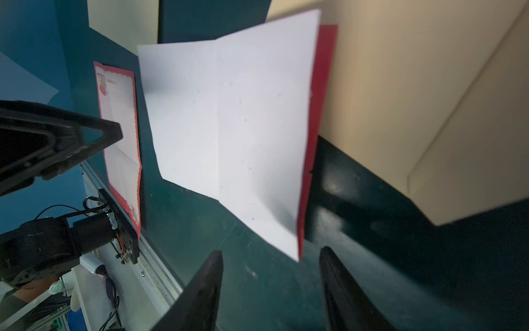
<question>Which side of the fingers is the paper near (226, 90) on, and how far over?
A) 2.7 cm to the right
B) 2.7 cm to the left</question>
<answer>B)</answer>
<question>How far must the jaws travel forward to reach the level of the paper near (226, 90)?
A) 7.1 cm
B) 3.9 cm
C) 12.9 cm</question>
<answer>A)</answer>
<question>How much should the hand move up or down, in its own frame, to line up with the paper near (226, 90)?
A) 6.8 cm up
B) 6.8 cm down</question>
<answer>A)</answer>
